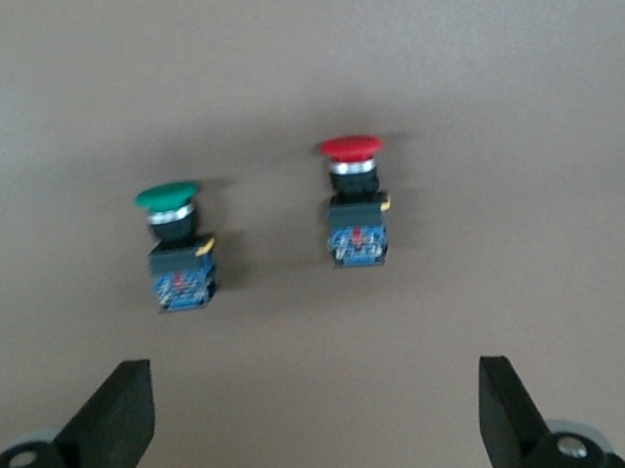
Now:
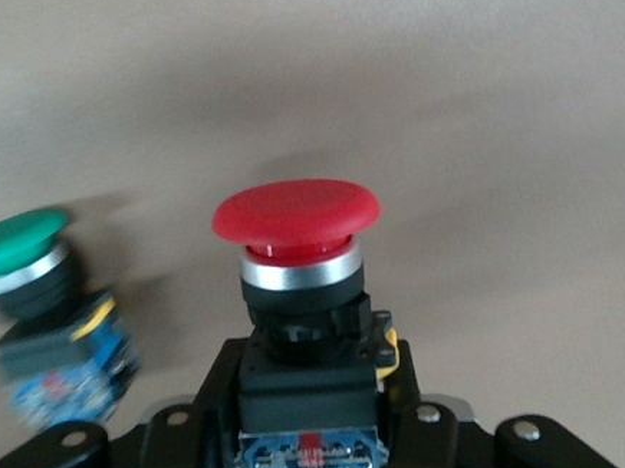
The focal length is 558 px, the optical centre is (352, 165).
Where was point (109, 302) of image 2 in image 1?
[212, 240]
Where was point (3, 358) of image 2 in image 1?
[153, 260]
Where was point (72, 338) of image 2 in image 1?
[196, 254]
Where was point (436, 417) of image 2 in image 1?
on the gripper
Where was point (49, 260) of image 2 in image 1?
[186, 210]
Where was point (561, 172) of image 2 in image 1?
[478, 195]
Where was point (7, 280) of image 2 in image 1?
[164, 217]
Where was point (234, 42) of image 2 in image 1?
[306, 102]
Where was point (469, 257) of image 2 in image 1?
[422, 239]
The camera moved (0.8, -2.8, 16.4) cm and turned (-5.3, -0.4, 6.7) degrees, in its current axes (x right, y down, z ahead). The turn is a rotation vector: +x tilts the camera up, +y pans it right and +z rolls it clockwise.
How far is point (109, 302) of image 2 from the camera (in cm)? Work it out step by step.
In image 1: (212, 240)
Lens distortion: small
With the camera's turn undone = (212, 240) rotated by (5.3, 0.4, -6.7) degrees = (224, 203)
Disparity in x = 224 − 109 = 115 px
Pixels from centre = 224 − 352 = -128 px
Depth = (focal length × move right − pixels from centre × move ahead) / disparity = (558 × 0.8 − (-128) × 16.4) / 115 = (446.4 − (-2099.2)) / 115 = 2545.6 / 115 = 22.1 cm
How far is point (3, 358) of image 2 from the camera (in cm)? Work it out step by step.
In image 1: (153, 260)
Lens distortion: small
With the camera's turn undone = (153, 260) rotated by (5.3, 0.4, -6.7) degrees = (169, 229)
Disparity in x = 169 − 3 = 166 px
Pixels from centre = 169 − 352 = -183 px
Depth = (focal length × move right − pixels from centre × move ahead) / disparity = (558 × 0.8 − (-183) × 16.4) / 166 = (446.4 − (-3001.2)) / 166 = 3447.6 / 166 = 20.8 cm
